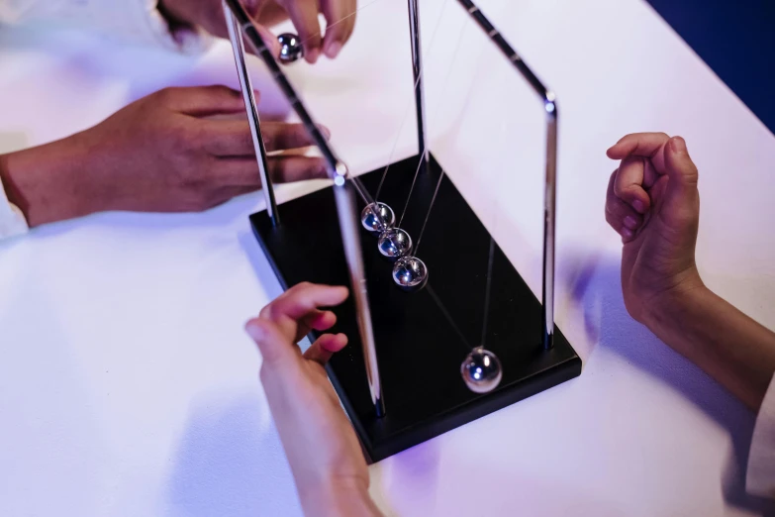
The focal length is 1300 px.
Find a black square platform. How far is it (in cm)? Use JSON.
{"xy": [423, 314], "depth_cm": 72.2}
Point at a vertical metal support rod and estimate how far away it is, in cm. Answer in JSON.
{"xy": [549, 229], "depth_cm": 65.1}
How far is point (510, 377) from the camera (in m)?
0.695
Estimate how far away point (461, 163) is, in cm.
82.6
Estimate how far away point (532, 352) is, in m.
0.704
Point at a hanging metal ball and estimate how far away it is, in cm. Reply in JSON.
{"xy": [481, 370], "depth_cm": 61.4}
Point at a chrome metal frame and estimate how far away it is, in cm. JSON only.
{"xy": [251, 116], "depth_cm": 73.4}
